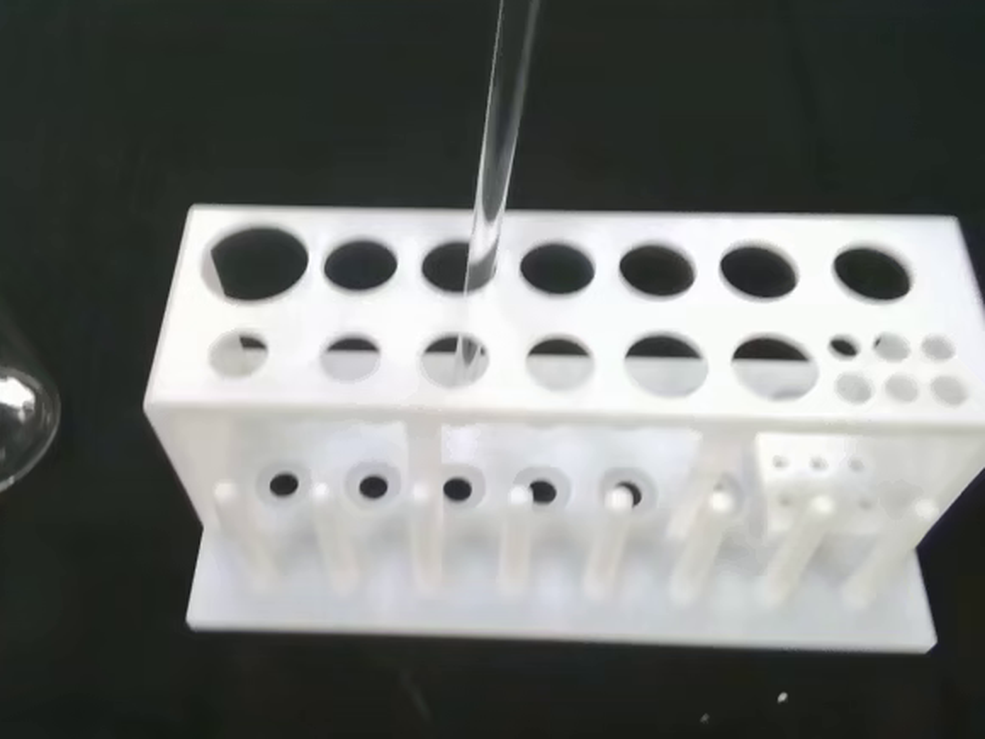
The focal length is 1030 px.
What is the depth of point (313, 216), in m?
0.309
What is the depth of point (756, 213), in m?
0.422
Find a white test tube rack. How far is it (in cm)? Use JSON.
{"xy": [707, 437], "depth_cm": 27.8}
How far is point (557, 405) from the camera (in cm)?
26.9
